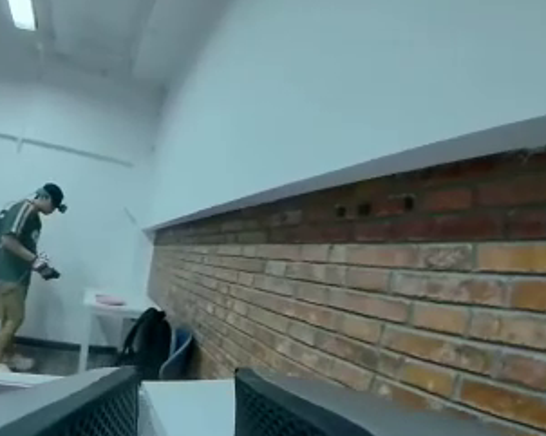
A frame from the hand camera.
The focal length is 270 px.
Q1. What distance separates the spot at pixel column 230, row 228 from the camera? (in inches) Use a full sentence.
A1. The spot at pixel column 230, row 228 appears at a camera distance of 50.8 inches.

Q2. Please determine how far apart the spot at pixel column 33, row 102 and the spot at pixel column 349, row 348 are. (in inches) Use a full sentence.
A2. The segment joining the spot at pixel column 33, row 102 and the spot at pixel column 349, row 348 has a length of 131.7 inches.

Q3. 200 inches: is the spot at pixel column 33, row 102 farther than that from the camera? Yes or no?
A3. No.

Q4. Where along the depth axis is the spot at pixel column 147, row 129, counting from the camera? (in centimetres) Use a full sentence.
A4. In camera coordinates, the spot at pixel column 147, row 129 has a depth of 274.7 centimetres.

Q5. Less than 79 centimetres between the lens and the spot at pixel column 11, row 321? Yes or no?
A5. No.

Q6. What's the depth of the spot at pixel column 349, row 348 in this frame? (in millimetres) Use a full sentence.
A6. The camera is separated from the spot at pixel column 349, row 348 by 648 millimetres.

